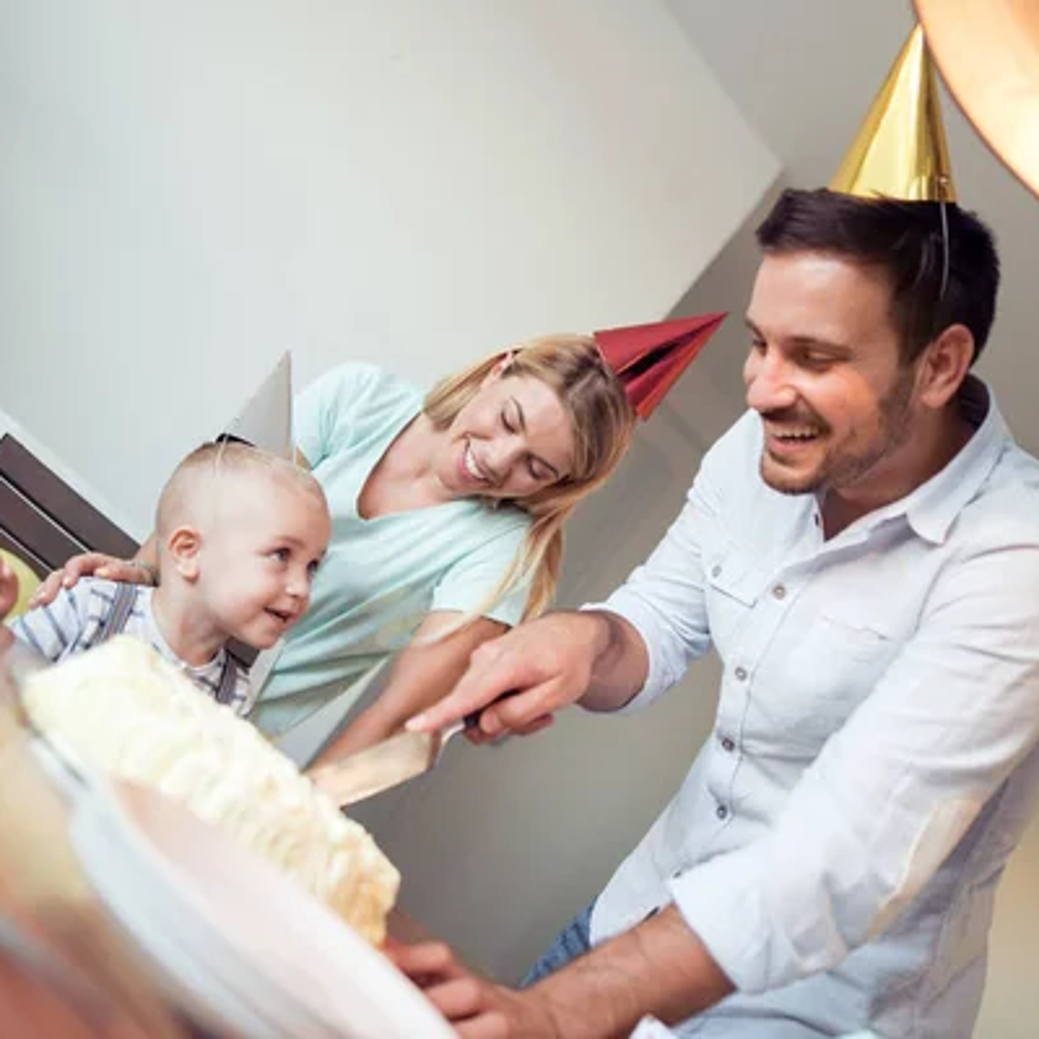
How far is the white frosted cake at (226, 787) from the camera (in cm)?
66.9
